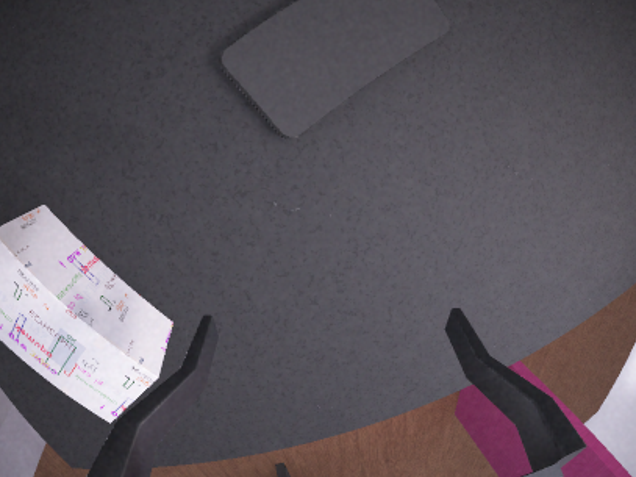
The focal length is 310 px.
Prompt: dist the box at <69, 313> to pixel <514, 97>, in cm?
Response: That's roughly 36.9 cm.

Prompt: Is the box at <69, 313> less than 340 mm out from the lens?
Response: Yes

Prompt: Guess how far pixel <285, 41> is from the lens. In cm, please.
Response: It's roughly 16.9 cm from the lens.

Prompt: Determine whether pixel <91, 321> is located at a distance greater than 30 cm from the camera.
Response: No

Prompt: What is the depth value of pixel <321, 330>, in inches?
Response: 9.9 in, roughly.

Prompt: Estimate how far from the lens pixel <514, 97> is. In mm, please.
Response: It's 224 mm away.

